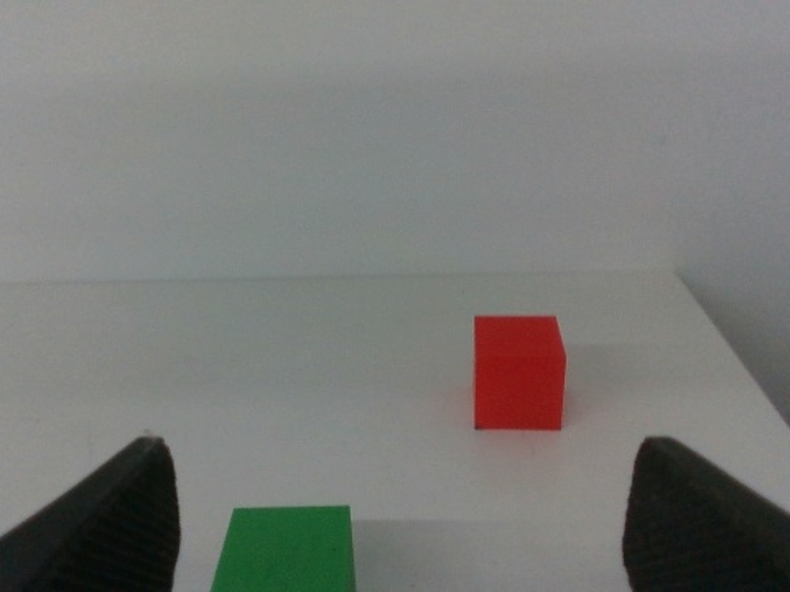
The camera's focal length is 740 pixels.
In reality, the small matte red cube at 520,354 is 49 millimetres wide.
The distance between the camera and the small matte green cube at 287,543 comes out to 294 millimetres.
